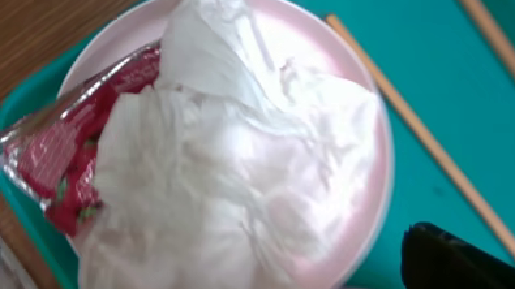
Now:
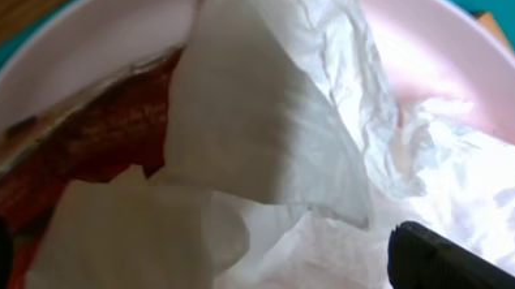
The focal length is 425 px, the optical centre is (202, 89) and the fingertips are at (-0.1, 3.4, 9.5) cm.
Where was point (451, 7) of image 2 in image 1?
[308, 12]
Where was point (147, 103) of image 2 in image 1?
[153, 61]
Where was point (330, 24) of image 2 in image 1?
[238, 19]
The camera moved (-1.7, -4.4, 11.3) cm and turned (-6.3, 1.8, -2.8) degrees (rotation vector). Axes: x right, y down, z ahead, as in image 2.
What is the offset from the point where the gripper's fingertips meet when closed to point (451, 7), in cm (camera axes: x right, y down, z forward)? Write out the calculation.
In image 1: (308, 12)
Lens distortion: small
With the camera's turn undone = (308, 12) rotated by (6.3, -1.8, 2.8) degrees = (301, -32)
Parallax in x = 301 - 451 = -150 px
Pixels from centre = 301 - 202 = 99 px
Depth = (focal length * move right - pixels from centre * move ahead) / parallax = (425 * (-1.7) - 99 * 11.3) / (-150) = (-722.5 - 1118.7) / (-150) = -1841.2 / (-150) = 12.3 cm
Right of the camera = (x - centre x) * depth / focal length = (451 - 202) * 12.3 / 425 = 7.2 cm
Down from the camera = (y - centre y) * depth / focal length = (7 - 89) * 12.3 / 425 = -2.4 cm
From the fingertips = (right, down, depth) - fingertips = (7.2, -2.4, 12.3) - (-0.1, 3.4, 9.5) = (7.3, -5.8, 2.8) cm
Between the fingers? no
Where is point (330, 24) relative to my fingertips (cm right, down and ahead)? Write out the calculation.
In image 1: (238, 19)
Lens distortion: small
With the camera's turn undone = (238, 19) rotated by (6.3, -1.8, 2.8) degrees = (230, -28)
Parallax in x = 230 - 330 = -100 px
Pixels from centre = 230 - 202 = 28 px
Depth = (focal length * move right - pixels from centre * move ahead) / parallax = (425 * (-1.7) - 28 * 11.3) / (-100) = (-722.5 - 316.4) / (-100) = -1038.9 / (-100) = 10.4 cm
Right of the camera = (x - centre x) * depth / focal length = (330 - 202) * 10.4 / 425 = 3.1 cm
Down from the camera = (y - centre y) * depth / focal length = (24 - 89) * 10.4 / 425 = -1.6 cm
From the fingertips = (right, down, depth) - fingertips = (3.1, -1.6, 10.4) - (-0.1, 3.4, 9.5) = (3.2, -5.0, 0.9) cm
Between the fingers? no
